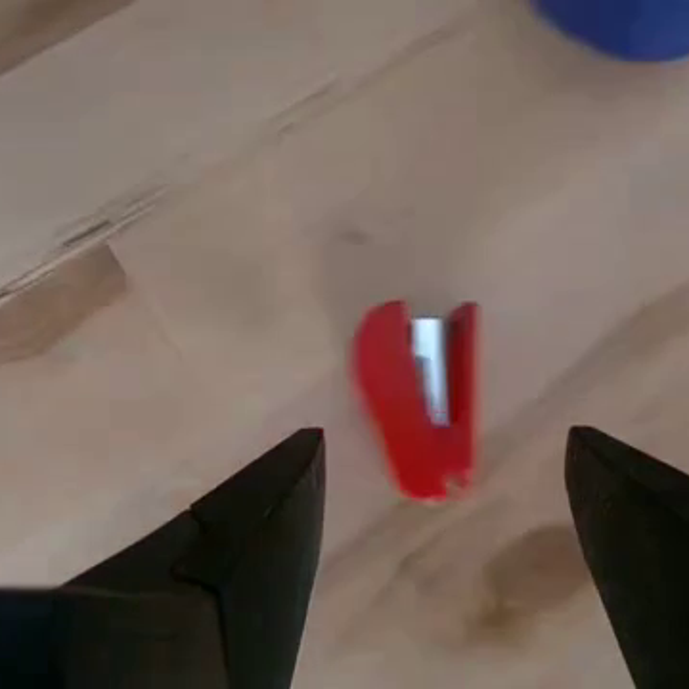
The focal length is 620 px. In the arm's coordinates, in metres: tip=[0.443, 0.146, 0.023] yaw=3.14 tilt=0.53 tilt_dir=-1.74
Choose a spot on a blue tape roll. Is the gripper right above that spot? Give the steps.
Blue tape roll: pixel (642, 29)
Where the gripper would land: (441, 449)
Gap right in the picture: about 0.047 m
Gap up in the picture: about 0.093 m
Picture right, in the arm's axes = (cos(yaw), sin(yaw)) = (cos(3.14), sin(3.14)) = (-1.000, 0.002)
Picture up, in the arm's axes = (-sin(yaw), cos(yaw)) = (-0.002, -1.000)
Move = gap right * picture right + gap up * picture up = 0.047 * (-1.000, 0.002) + 0.093 * (-0.002, -1.000) = (-0.047, -0.093) m
New position = tip + move = (0.443, 0.146) + (-0.047, -0.093) = (0.396, 0.053) m
Length of the move = sqrt((-0.047)^2 + (-0.093)^2) = 0.104 m
Lined up (within 0.02 m)? 0.104 >= 0.02, so no
